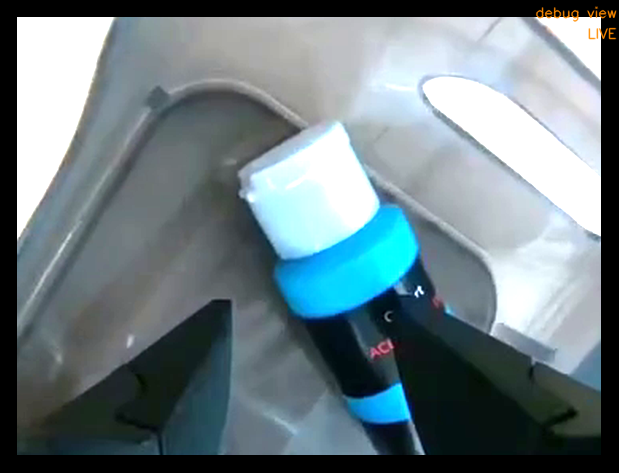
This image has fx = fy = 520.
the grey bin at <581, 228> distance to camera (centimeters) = 17.2
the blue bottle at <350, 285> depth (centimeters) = 11.5
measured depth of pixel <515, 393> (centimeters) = 6.7
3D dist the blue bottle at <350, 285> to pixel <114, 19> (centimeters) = 8.2
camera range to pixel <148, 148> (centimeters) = 12.3
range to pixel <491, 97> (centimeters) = 15.3
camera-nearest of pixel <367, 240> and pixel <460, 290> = pixel <367, 240>
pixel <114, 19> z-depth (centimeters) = 11.6
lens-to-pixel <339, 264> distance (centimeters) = 11.5
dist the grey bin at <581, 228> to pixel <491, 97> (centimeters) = 5.5
